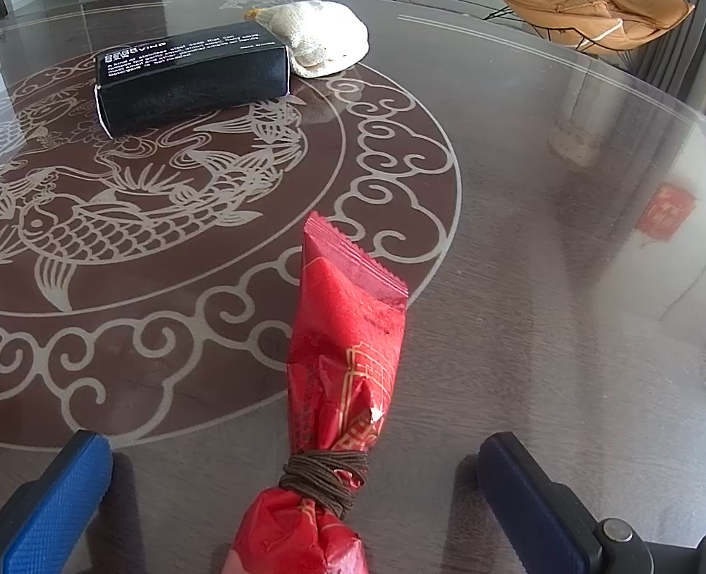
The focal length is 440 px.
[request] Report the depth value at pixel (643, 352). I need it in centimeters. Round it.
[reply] 15
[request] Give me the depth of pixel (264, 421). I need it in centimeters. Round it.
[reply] 12
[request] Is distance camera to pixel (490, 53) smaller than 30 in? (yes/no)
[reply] yes
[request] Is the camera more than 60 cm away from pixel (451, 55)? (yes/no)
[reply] no
